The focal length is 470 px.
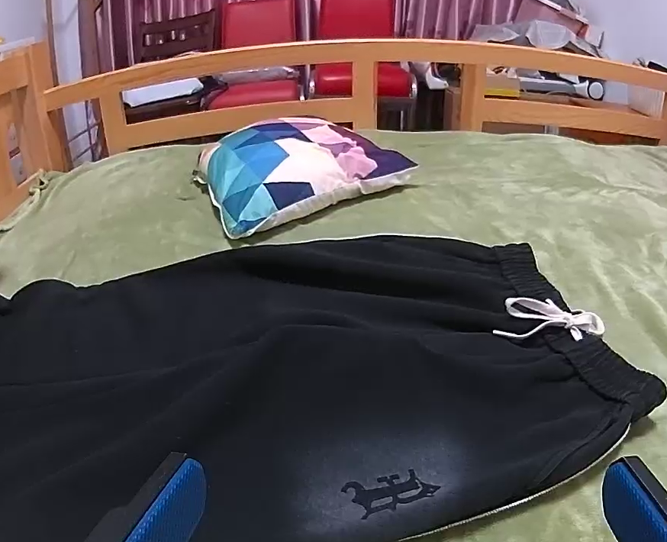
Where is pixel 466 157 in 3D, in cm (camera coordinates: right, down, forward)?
(28.8, -25.7, 99.9)

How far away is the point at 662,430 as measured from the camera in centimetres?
35.2

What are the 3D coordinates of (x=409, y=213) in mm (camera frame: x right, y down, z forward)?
(125, -97, 778)

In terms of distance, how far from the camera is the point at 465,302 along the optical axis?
0.506m

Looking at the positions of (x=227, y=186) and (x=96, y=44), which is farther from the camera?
(x=96, y=44)

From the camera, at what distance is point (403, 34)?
2.229 metres

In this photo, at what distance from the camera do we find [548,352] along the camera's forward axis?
1.435 feet

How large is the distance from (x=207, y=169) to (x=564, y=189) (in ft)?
2.291

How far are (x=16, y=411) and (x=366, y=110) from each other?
0.988m

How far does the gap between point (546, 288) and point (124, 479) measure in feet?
1.578

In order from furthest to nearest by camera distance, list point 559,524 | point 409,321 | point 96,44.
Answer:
point 96,44, point 409,321, point 559,524

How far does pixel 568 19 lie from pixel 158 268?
6.949 feet

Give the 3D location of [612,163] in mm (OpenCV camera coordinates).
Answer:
(690, -292, 1022)

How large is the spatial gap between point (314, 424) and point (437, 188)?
593mm

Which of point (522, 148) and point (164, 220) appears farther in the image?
point (522, 148)

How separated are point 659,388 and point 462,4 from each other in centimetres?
241.9

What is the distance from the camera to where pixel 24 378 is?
473 mm

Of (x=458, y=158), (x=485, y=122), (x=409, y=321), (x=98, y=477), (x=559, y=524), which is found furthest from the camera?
(x=485, y=122)

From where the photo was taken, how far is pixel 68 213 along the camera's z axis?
0.916 meters

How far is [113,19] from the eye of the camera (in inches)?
81.74

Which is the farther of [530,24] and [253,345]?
[530,24]

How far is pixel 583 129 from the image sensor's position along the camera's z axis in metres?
1.174

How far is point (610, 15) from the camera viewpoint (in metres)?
1.700
